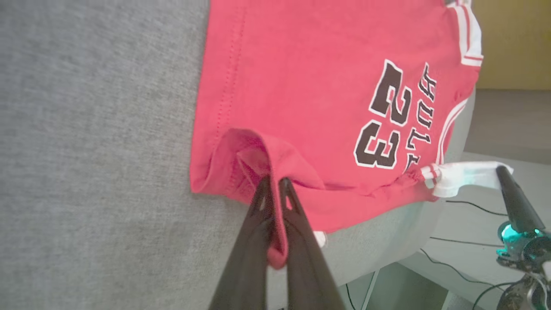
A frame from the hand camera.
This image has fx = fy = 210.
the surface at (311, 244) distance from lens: 6.7 centimetres
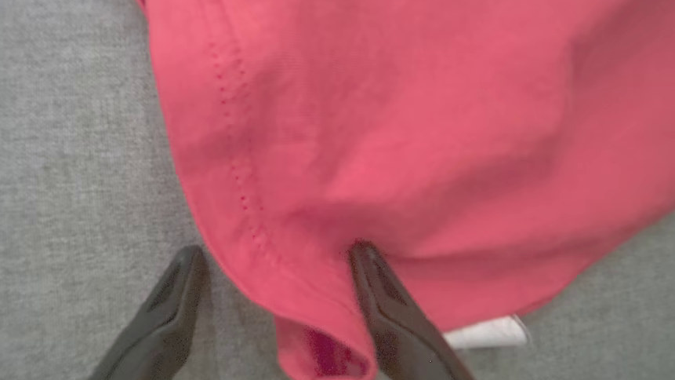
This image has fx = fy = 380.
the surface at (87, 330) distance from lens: 8.0 centimetres
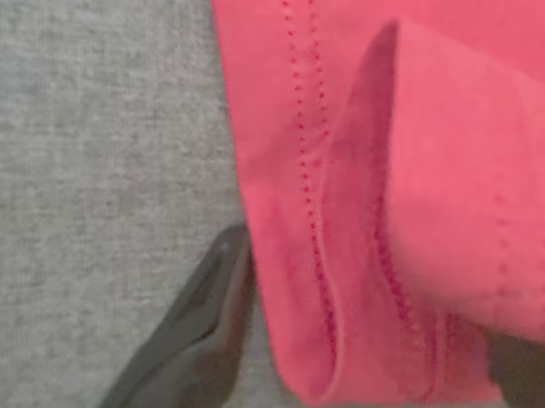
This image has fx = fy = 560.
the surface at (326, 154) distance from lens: 9.6 centimetres
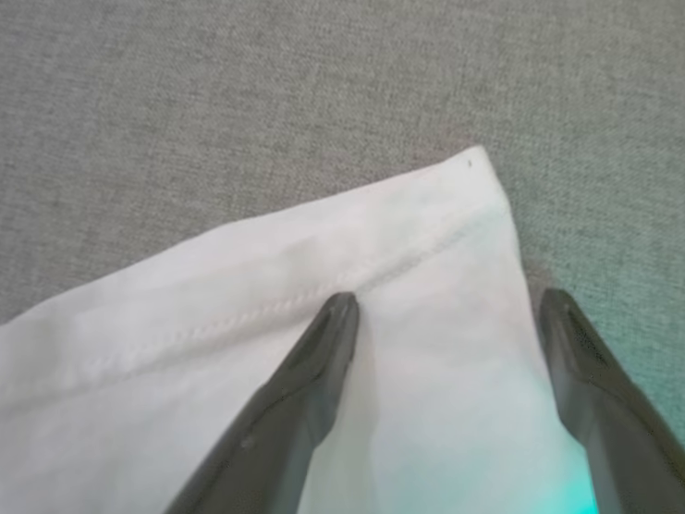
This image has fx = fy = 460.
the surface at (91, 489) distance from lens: 11.1 centimetres
